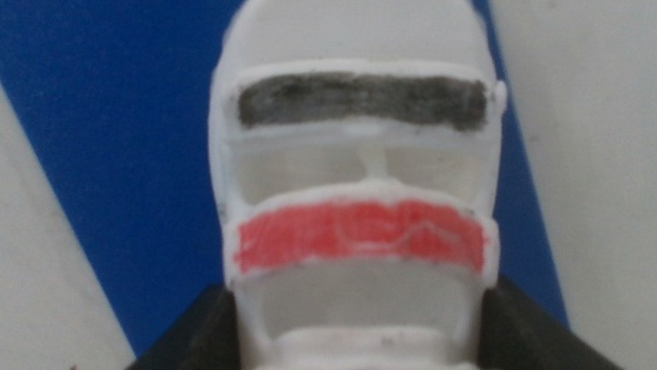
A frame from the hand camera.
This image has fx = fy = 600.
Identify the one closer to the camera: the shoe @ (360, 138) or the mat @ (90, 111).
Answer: Should be the shoe.
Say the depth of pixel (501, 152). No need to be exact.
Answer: It's roughly 14 centimetres from the lens.
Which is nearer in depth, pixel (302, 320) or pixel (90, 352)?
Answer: It's pixel (302, 320).
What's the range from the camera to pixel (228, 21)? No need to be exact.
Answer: The depth is 12 centimetres.
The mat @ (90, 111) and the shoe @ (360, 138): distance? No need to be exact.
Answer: Approximately 6 centimetres.
